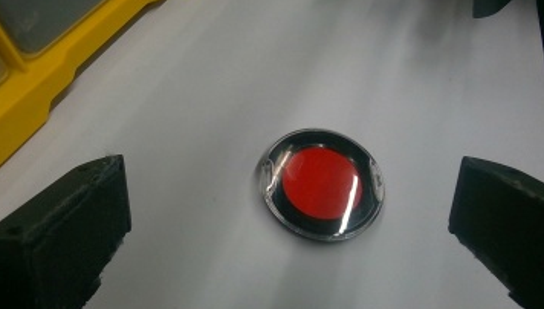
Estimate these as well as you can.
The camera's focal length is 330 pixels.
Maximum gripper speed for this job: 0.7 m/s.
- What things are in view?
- Round red-and-black item, white surface, yellow-edged object, dark gripper jaws, dark object at top right
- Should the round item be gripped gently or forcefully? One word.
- Gently
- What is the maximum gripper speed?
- The maximum gripper speed is 0.7 m/s.
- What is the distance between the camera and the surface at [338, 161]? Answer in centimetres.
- The picture puts the surface at [338, 161] at a depth of 17.6 cm.
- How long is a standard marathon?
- A standard marathon is about 42.2 kilometres long.
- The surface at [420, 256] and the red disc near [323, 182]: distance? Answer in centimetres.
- Straight-line distance, the surface at [420, 256] to the red disc near [323, 182]: 5.8 cm.
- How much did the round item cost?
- Can't tell from the photo.
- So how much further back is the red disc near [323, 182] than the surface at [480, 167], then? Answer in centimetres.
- Relative to the surface at [480, 167], the red disc near [323, 182] is further back by 8.8 cm.
